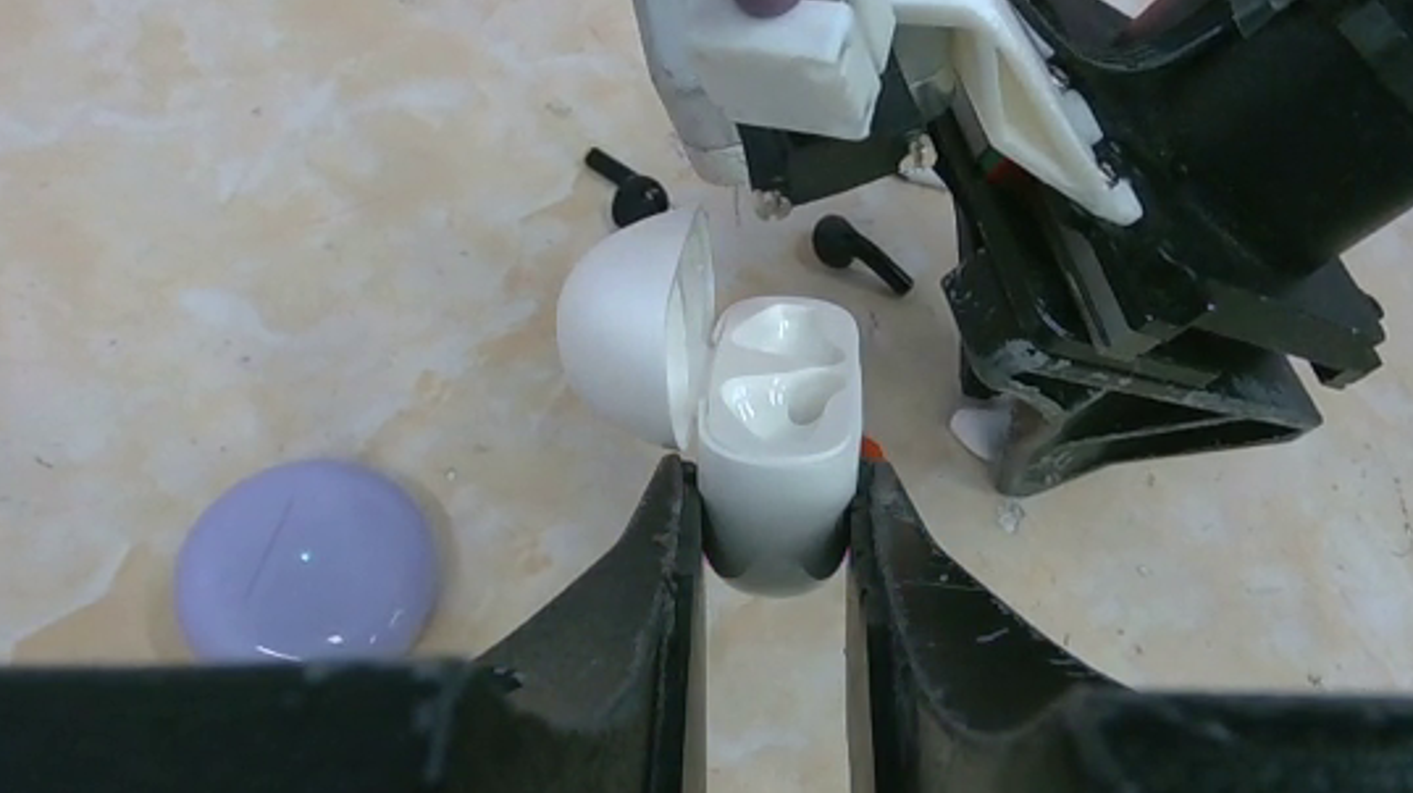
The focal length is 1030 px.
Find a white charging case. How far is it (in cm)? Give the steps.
Pixel: (752, 392)
Edges: (618, 232), (843, 519)
Size in the image = sqrt((843 - 618)**2 + (519 - 232)**2) = 365 px
Physical size ~ 4.7 cm
Depth = focal length * physical size / size in the image = 1030 * 4.7 / 365 = 13.3 cm
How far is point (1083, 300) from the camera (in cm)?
16.7
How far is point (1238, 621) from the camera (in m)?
0.270
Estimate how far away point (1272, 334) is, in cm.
17.9
